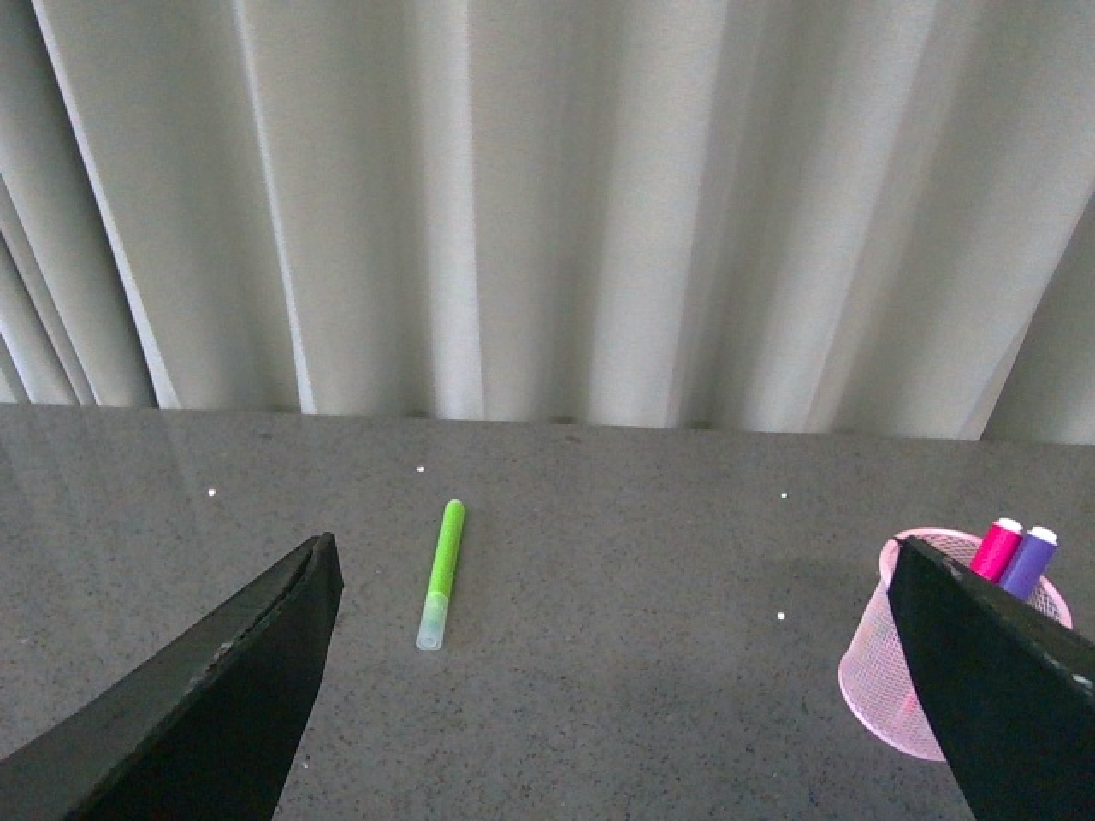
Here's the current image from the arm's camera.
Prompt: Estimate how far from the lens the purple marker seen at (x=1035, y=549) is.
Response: 0.324 m

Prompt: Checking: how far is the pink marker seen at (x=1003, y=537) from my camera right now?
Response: 0.332 m

